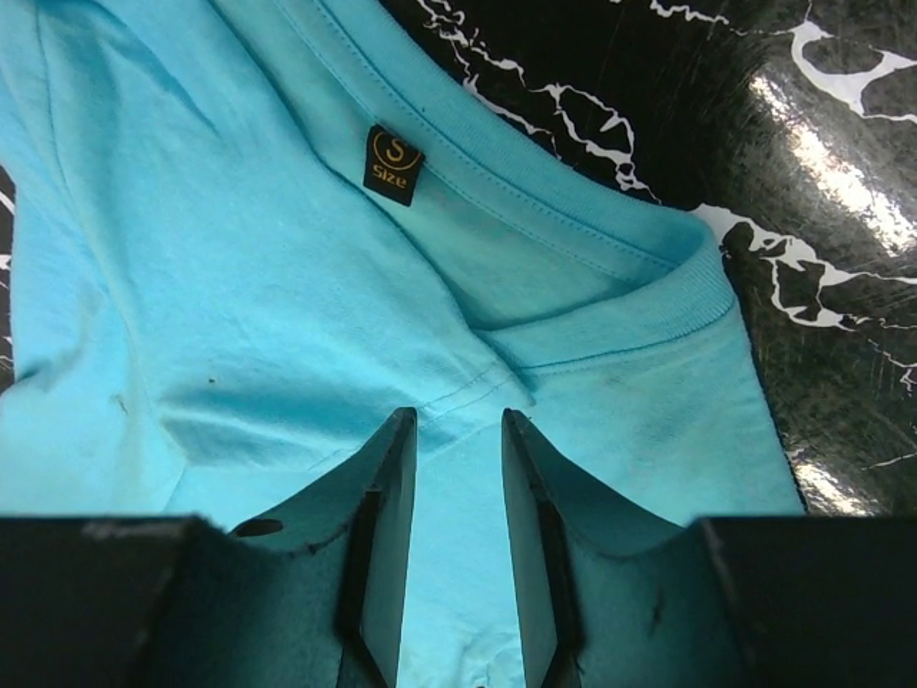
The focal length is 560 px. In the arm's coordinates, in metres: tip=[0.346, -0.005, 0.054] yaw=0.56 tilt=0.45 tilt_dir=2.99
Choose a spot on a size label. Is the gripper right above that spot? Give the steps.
Size label: pixel (393, 161)
Going straight down, the gripper lands at: (502, 343)
Gap right in the picture ≈ -0.029 m
Gap up in the picture ≈ 0.058 m
Picture right, in the arm's axes = (cos(yaw), sin(yaw)) = (cos(0.56), sin(0.56)) = (0.847, 0.531)
Picture up, in the arm's axes = (-sin(yaw), cos(yaw)) = (-0.531, 0.847)
Move = gap right × picture right + gap up × picture up = -0.029 × (0.847, 0.531) + 0.058 × (-0.531, 0.847) = (-0.055, 0.034) m
Target = tip + move = (0.346, -0.005) + (-0.055, 0.034) = (0.291, 0.029) m
Length of the move = √((-0.055)² + 0.034²) = 0.065 m
Lined up (within 0.02 m)? 0.065 ≥ 0.02, so no
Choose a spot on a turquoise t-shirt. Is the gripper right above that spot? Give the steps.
Turquoise t-shirt: pixel (231, 308)
Going straight down, the gripper lands at: (502, 343)
Gap right in the picture ≈ -0.102 m
Gap up in the picture ≈ -0.003 m
Picture right, in the arm's axes = (cos(yaw), sin(yaw)) = (cos(0.56), sin(0.56)) = (0.847, 0.531)
Picture up, in the arm's axes = (-sin(yaw), cos(yaw)) = (-0.531, 0.847)
Move = gap right × picture right + gap up × picture up = -0.102 × (0.847, 0.531) + (-0.003) × (-0.531, 0.847) = (-0.085, -0.057) m
Target = tip + move = (0.346, -0.005) + (-0.085, -0.057) = (0.261, -0.062) m
Length of the move = √((-0.085)² + (-0.057)²) = 0.102 m
Lined up (within 0.02 m)? 0.102 ≥ 0.02, so no
